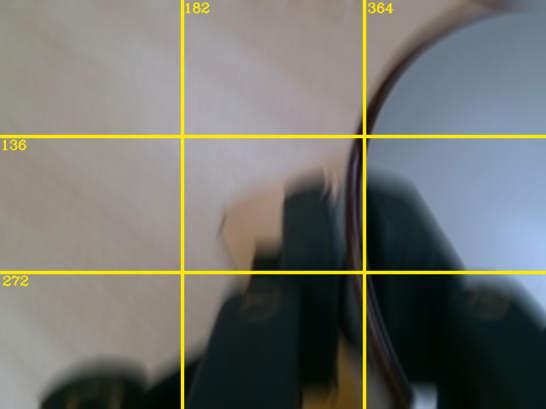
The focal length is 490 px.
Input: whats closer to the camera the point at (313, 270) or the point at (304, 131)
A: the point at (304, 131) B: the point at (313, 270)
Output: B: the point at (313, 270)
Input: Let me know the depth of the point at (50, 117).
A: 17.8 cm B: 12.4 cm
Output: A: 17.8 cm
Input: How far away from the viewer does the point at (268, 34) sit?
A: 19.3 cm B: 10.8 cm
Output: A: 19.3 cm
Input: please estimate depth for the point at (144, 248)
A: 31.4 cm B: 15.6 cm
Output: B: 15.6 cm
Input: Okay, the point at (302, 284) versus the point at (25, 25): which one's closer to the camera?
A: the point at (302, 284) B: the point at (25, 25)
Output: A: the point at (302, 284)
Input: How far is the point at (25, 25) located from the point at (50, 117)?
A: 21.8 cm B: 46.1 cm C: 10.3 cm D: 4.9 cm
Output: D: 4.9 cm
